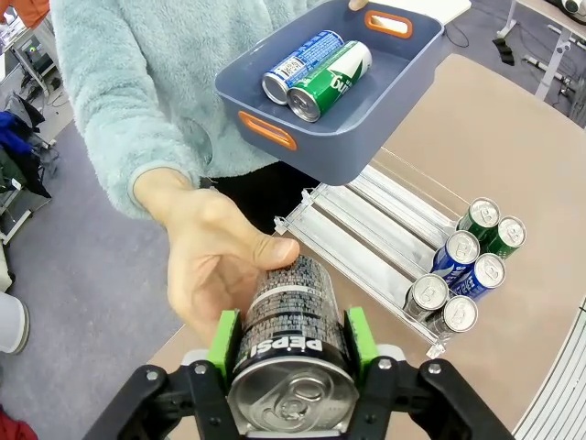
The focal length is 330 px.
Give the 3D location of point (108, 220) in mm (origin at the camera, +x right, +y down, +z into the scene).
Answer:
(-1156, -12, 1836)

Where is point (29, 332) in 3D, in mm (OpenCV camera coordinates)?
(-1688, 701, 1533)

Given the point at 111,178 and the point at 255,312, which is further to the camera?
the point at 111,178

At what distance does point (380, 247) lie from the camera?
1.939ft

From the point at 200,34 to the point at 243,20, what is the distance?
67 mm

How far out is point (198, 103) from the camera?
484 mm

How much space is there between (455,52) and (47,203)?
3.343 m

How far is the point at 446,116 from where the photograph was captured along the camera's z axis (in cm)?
70.3

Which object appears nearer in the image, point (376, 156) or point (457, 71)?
point (376, 156)

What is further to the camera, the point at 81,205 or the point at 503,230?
the point at 81,205

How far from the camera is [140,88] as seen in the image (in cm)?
36.5

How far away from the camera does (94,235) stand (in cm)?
180.0

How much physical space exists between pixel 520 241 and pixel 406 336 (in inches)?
9.70

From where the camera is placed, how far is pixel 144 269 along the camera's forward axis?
165.5 cm

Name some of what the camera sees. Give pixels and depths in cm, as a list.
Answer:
- green cylindrical can [331, 81]: 38.2 cm
- black aluminium drink can [288, 322]: 11.9 cm

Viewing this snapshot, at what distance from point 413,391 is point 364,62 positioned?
42.0cm

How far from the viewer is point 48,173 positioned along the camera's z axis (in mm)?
2147

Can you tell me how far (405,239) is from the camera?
0.589m
